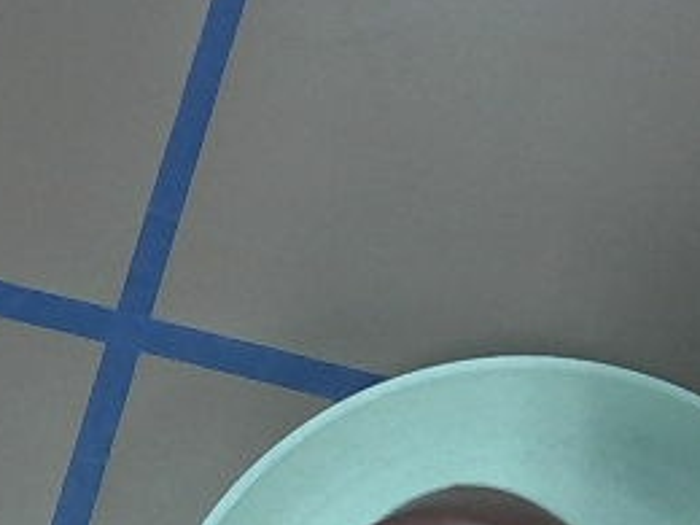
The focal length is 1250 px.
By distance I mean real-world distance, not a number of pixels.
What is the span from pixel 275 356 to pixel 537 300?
75 mm

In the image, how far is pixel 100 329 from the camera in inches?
13.90

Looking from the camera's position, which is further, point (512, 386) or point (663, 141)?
point (663, 141)

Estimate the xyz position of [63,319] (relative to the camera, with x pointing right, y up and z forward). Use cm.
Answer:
(-8.1, -1.6, 35.4)

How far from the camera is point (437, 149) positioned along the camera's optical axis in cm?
36.0

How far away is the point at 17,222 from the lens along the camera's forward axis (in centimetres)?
36.2

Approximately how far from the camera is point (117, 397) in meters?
0.348

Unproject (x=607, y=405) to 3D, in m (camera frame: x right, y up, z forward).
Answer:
(0.067, -0.037, 0.320)

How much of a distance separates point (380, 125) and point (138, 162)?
0.231ft

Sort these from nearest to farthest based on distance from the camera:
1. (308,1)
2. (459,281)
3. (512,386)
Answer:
1. (512,386)
2. (459,281)
3. (308,1)

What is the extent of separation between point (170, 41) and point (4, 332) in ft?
0.319

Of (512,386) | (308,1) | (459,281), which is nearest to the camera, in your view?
(512,386)

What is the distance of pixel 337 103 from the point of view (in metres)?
0.365

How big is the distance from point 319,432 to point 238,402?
1.52 inches

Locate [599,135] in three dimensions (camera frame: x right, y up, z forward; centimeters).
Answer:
(7.1, 3.6, 35.8)

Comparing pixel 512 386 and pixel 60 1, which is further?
pixel 60 1

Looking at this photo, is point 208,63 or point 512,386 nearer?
point 512,386

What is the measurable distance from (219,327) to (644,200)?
0.411ft

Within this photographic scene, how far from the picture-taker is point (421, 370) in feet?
1.042

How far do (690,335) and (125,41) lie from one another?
0.184 meters

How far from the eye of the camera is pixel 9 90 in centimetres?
37.2

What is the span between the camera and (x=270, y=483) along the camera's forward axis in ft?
1.036

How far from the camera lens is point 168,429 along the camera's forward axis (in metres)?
0.345
